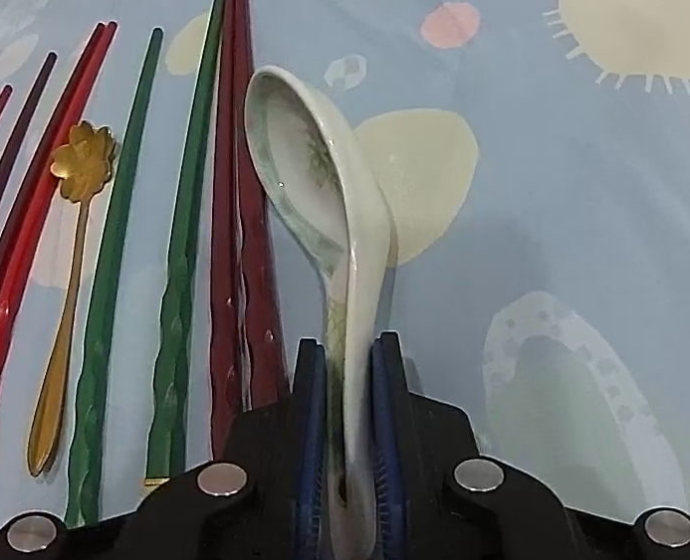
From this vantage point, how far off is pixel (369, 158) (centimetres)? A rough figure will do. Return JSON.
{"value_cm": 16}
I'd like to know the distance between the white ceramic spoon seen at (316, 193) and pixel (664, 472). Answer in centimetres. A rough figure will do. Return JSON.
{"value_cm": 10}
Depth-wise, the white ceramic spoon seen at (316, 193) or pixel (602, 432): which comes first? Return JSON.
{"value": "pixel (602, 432)"}
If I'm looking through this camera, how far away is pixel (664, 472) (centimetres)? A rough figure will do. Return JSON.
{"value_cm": 10}
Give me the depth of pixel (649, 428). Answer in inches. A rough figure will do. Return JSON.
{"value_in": 4}
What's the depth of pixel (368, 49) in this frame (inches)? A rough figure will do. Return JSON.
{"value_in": 7}
